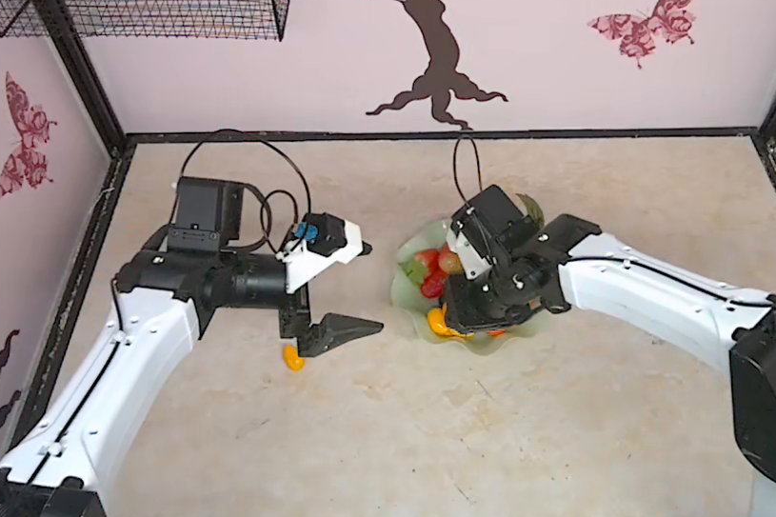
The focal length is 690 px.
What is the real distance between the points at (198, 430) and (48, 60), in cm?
60.9
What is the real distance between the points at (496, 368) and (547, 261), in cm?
35.9
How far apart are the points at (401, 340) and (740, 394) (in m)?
0.543
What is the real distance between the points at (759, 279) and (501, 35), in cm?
55.5
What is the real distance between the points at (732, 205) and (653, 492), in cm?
50.8
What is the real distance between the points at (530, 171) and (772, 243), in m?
0.397
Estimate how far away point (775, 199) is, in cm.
114.9
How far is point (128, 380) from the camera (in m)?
0.495
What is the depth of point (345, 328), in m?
0.691
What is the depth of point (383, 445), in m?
0.890
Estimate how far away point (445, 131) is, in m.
1.264
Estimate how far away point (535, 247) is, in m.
0.664
